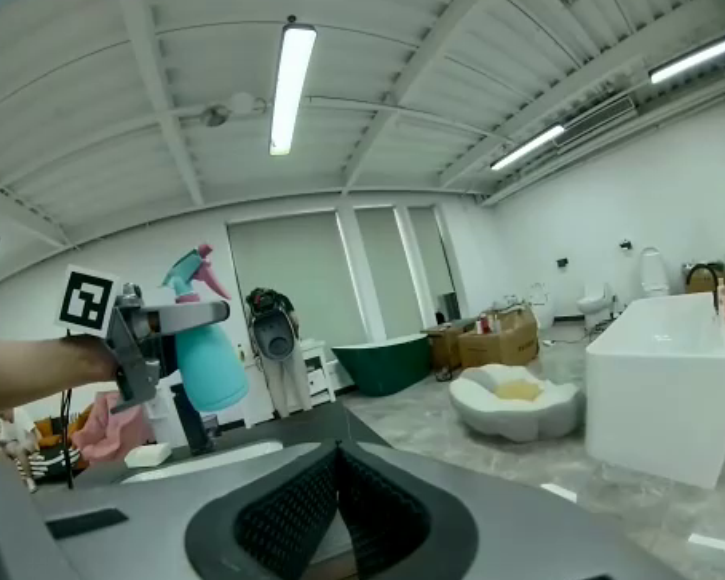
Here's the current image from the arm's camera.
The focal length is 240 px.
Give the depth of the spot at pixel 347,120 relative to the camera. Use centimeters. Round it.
Roughly 231 cm.
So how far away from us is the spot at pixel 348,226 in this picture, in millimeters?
Roughly 3450 mm.
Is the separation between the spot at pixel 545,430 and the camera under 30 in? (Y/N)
N.
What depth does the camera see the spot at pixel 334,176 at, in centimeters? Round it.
Roughly 325 cm.
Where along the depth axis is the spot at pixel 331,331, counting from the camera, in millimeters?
Roughly 3153 mm.
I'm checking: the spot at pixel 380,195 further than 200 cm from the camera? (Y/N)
Y.
